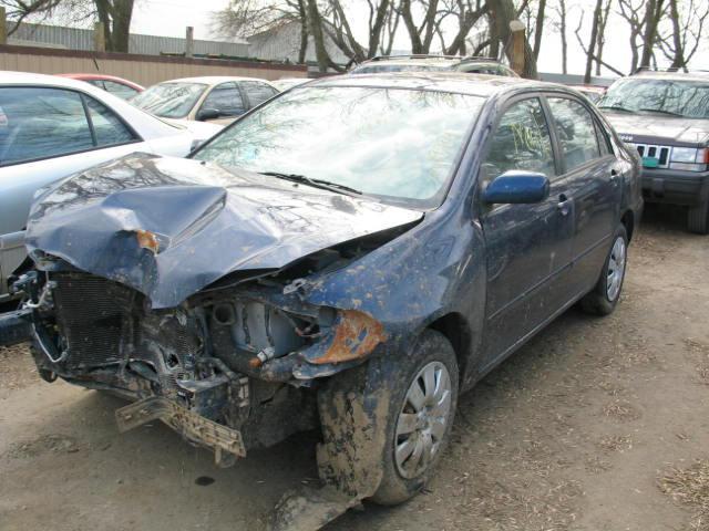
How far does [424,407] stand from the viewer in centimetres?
304

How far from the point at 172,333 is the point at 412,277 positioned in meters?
0.95

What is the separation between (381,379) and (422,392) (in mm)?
348

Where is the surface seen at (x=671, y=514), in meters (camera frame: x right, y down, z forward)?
(1.40, 1.10, 3.18)

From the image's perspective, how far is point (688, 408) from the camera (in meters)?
4.19

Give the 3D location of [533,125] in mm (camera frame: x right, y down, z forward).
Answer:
(1023, -801, 4125)

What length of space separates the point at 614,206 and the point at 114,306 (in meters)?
3.57

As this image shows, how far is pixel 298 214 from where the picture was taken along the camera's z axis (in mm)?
2873

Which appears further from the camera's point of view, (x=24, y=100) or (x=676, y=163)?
(x=676, y=163)

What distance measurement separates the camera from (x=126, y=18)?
2192cm

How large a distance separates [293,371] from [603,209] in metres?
3.05

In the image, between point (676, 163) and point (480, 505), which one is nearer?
point (480, 505)

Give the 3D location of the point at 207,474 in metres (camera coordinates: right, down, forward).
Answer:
(-0.67, 0.95, 3.29)

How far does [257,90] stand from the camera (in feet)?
36.6

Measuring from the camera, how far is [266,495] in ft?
10.3

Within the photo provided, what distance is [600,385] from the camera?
4414 millimetres

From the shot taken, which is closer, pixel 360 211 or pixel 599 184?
pixel 360 211

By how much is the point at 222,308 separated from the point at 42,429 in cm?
155

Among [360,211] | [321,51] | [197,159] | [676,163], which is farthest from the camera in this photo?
[321,51]

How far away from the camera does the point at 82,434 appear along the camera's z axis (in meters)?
3.59

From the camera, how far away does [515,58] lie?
15.9 metres

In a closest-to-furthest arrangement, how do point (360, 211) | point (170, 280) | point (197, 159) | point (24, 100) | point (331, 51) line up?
point (170, 280) → point (360, 211) → point (197, 159) → point (24, 100) → point (331, 51)

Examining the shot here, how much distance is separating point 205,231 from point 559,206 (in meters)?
2.24
